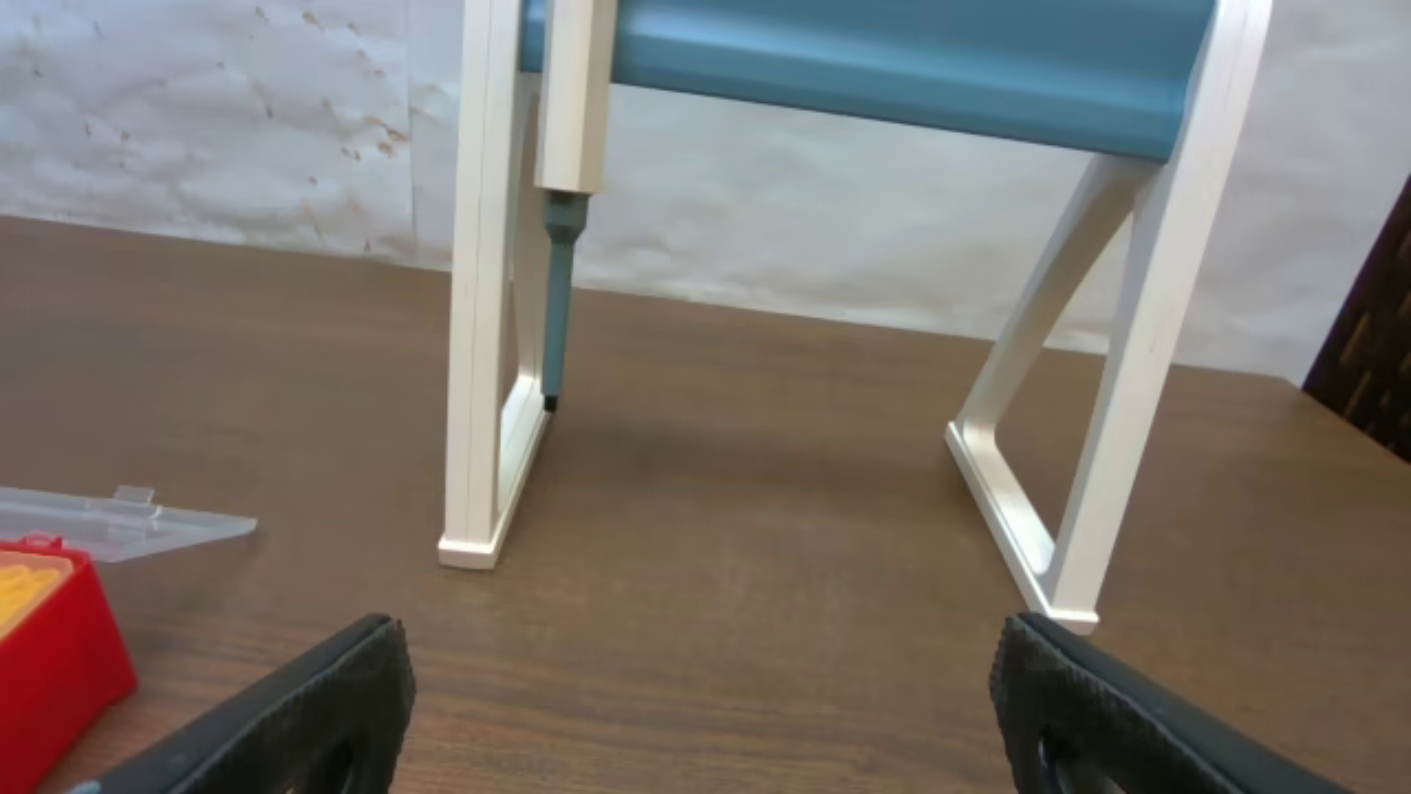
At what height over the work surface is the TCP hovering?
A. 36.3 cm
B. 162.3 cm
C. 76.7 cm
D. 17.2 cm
D.
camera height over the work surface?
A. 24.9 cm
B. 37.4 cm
A.
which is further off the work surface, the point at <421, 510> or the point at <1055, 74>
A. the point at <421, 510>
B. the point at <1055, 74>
B.
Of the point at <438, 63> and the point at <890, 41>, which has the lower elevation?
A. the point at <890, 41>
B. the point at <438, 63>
B.
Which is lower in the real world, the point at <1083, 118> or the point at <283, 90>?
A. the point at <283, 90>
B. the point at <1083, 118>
A.
